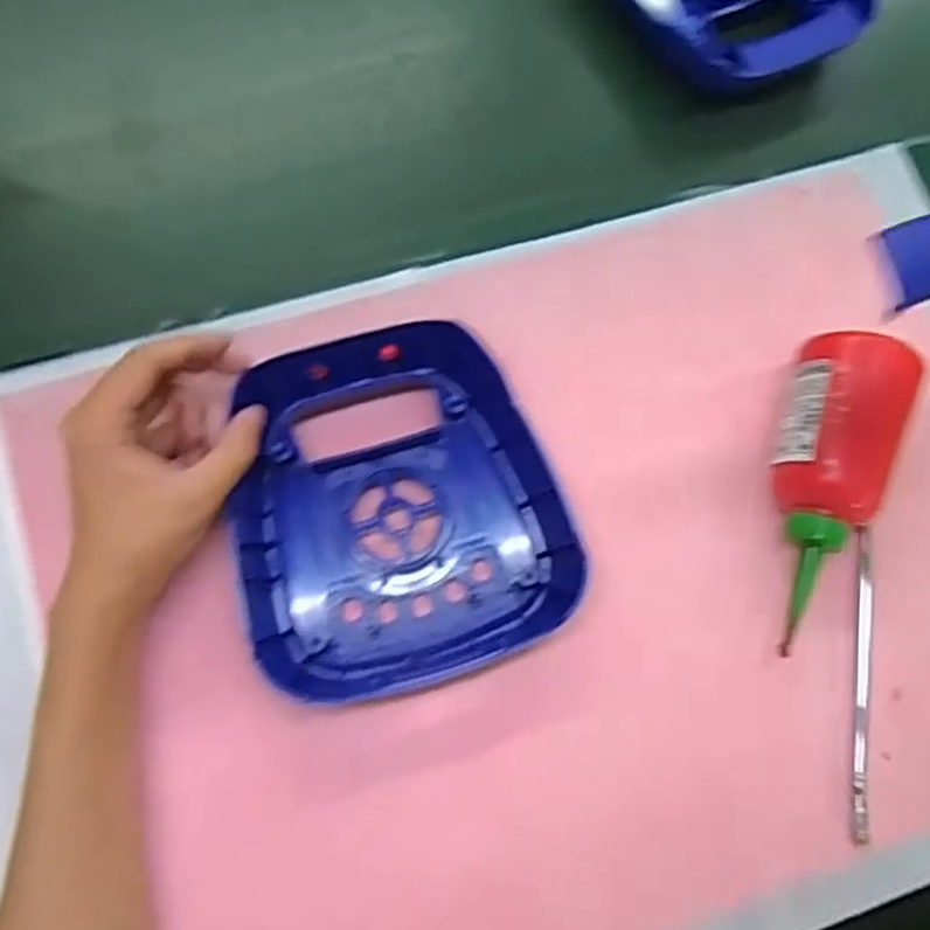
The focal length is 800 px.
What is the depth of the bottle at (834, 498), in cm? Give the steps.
Edge pixels: (883, 333), (781, 654)
True span ≈ 18.0 cm
Span in pixels = √((883 − 781)² + (654 − 333)²) = 337 px
Depth = focal length × true span ÷ span in pixels = 800 × 18.0 ÷ 337 = 42.7 cm
